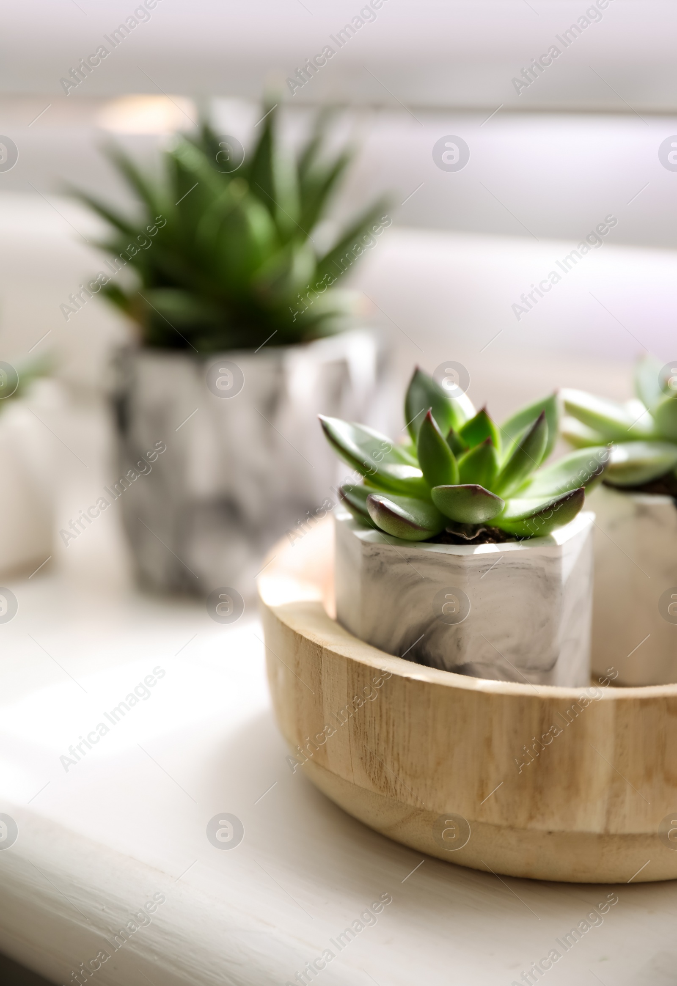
required jaw opening for the marble patterned pot at (234, 450) - 97 mm
the second succulent plant at (463, 469) depth value - 393 mm
object width the spiky green leaf at (374, 457) - 13 mm
larger camera distance the marble patterned pot at (234, 450) or the spiky green leaf at (374, 457) - The marble patterned pot
length of the second succulent plant at (463, 469) - 77 mm
